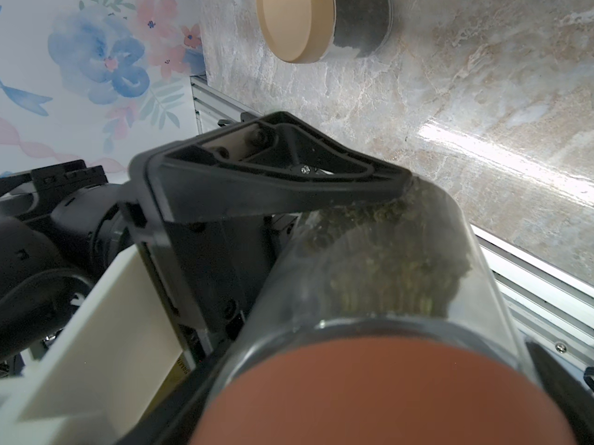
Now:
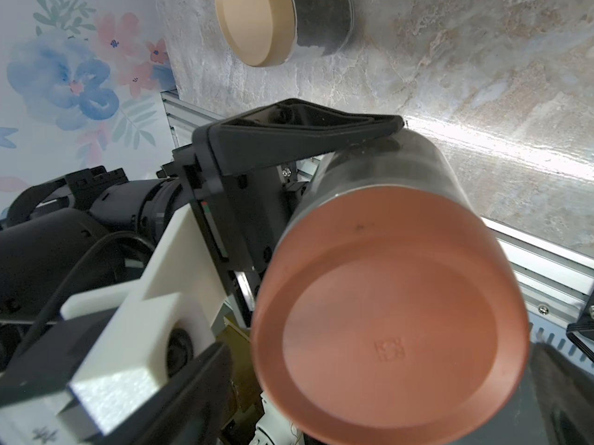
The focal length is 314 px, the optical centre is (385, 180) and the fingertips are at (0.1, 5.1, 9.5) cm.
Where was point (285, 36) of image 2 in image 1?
[322, 35]
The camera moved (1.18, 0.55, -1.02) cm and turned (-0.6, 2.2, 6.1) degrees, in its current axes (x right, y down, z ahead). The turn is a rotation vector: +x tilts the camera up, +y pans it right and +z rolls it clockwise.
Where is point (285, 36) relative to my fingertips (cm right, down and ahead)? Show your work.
Match in image 1: (322, 35)
Lens distortion: small
Without the rotation = (322, 35) rotated by (0.6, -2.2, -6.1) degrees = (294, 38)
Shift in x = 294 − 285 = 9 px, too small to triangulate
Depth by eye ≈ 27.3 cm
Right of the camera ≈ -8.7 cm
Down from the camera ≈ -11.7 cm
From the fingertips = (right, down, depth) − fingertips = (-8.7, -11.7, 27.3) − (0.1, 5.1, 9.5) = (-8.8, -16.8, 17.8) cm
Between the fingers? no
